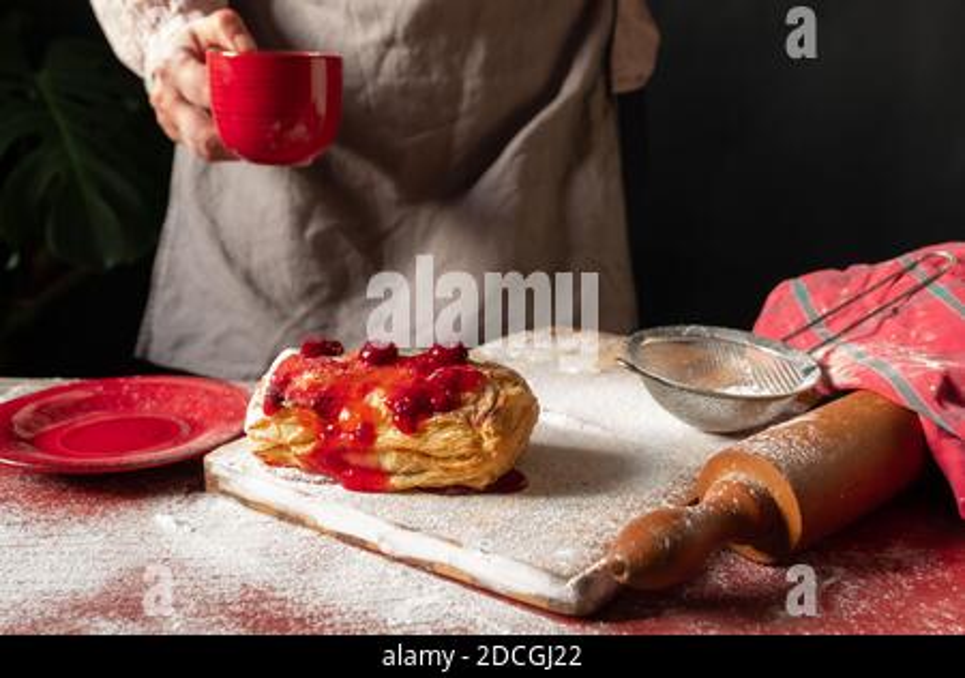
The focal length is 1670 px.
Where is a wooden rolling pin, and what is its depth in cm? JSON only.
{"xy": [779, 492], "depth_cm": 99.2}
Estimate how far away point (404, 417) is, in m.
1.051
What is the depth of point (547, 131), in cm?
145.4
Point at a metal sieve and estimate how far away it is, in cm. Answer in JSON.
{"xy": [747, 363], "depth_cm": 121.7}
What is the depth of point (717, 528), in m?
0.964
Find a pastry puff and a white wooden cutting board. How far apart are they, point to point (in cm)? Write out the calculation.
Pastry puff: pixel (425, 449), depth: about 104.6 cm
White wooden cutting board: pixel (532, 524), depth: about 101.3 cm
Offset across the image: about 7.9 cm
Depth offset = 104.6 - 101.3 = 3.3 cm
Total distance = sqrt(offset across the image^2 + depth offset^2) = sqrt(7.9^2 + 3.3^2) = 8.6 cm
